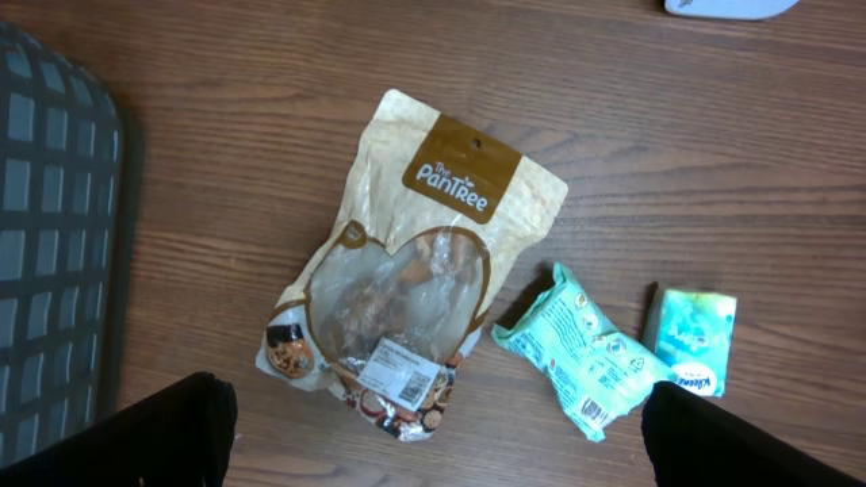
[request] How long is the tan Pantree snack bag in reality? Report lengths in centimetres. A rough figure will do.
[reply] approx. 22 centimeters
[request] how wide would u say the tan Pantree snack bag is
Report lengths in centimetres. A rough figure will do.
[reply] approx. 13 centimeters
[request] Which is more close to camera, the teal packet at <602, 371> or the grey basket?
[reply] the grey basket
[request] Guess how far the tan Pantree snack bag is from the lens. Report lengths in centimetres. A rough figure will do.
[reply] approx. 31 centimeters
